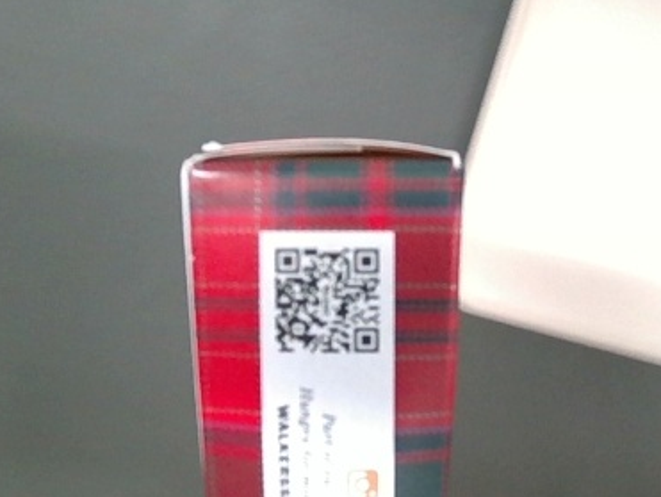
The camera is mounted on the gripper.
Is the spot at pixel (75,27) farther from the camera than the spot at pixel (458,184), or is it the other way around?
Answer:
The spot at pixel (75,27).
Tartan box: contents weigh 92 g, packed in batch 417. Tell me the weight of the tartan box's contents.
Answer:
92 g
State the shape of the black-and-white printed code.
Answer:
The printed code is square.
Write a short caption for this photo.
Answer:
Tartan box with a QR code
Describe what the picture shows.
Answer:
A red and green tartan box with a QR code on a white label stands against a dark grey background, next to a plain cream-white object on the right.
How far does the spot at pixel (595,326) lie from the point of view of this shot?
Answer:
18.3 inches.
